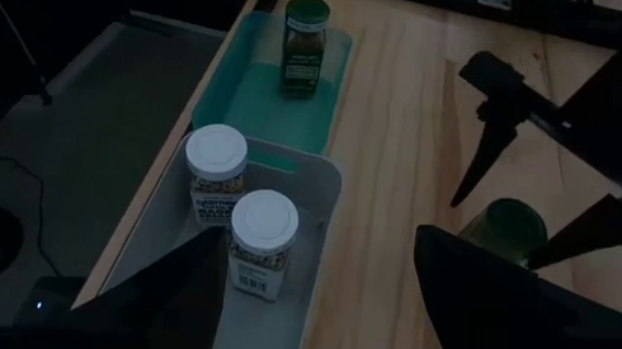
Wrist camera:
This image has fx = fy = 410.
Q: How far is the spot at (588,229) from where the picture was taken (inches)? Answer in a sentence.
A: From the viewpoint of this photo, the spot at (588,229) is 10.7 inches away.
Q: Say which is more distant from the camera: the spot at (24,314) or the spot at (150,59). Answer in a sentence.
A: When the spot at (24,314) and the spot at (150,59) are compared by camera distance, the farther is the spot at (150,59).
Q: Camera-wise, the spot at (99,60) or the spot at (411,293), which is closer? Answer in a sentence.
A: From the camera's viewpoint, the closer of the spot at (99,60) and the spot at (411,293) is the spot at (411,293).
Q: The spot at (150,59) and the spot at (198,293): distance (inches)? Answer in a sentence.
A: In the real scene, the spot at (150,59) and the spot at (198,293) are separated by 71.7 inches, point to point.
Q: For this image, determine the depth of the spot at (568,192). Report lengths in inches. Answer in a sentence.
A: Relative to the camera, the spot at (568,192) sits at a depth of 18.4 inches.
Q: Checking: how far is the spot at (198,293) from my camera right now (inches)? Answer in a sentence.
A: The distance from the camera to the spot at (198,293) is 3.0 inches.
